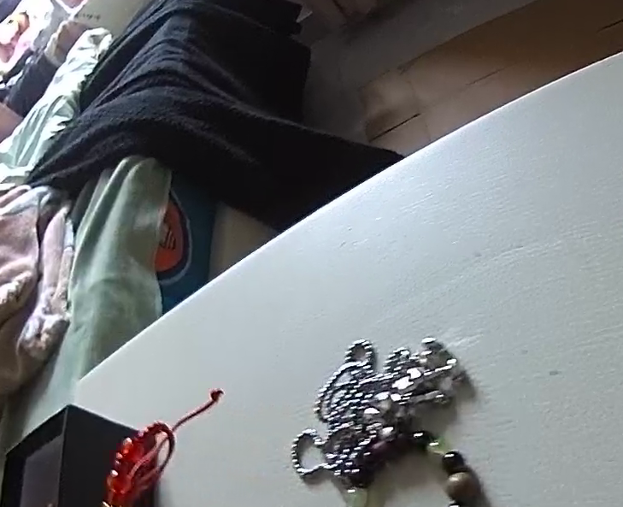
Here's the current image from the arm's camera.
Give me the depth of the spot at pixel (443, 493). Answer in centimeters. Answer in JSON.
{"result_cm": 15.1}
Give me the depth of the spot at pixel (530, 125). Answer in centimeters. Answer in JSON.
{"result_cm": 21.3}
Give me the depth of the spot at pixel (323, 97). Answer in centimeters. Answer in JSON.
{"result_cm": 133.6}
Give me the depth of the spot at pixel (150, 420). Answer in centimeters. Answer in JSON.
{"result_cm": 28.6}
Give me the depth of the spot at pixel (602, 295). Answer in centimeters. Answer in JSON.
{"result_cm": 15.0}
